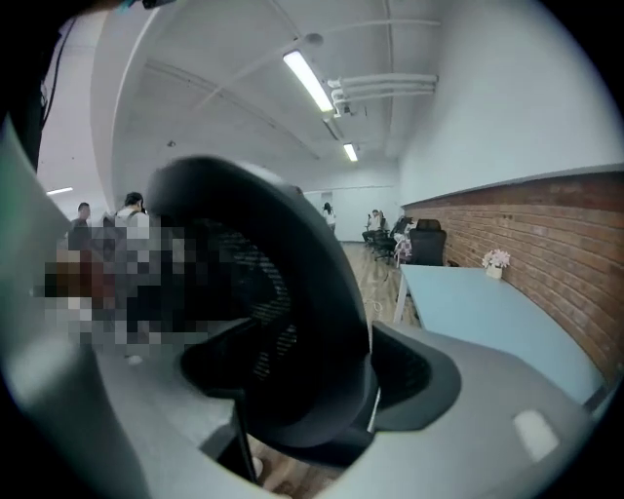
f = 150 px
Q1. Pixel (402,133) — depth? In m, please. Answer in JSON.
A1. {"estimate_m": 2.59}

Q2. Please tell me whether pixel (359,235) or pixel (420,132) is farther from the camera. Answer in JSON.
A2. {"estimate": "pixel (359,235)"}

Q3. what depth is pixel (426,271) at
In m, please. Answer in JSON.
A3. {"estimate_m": 0.96}

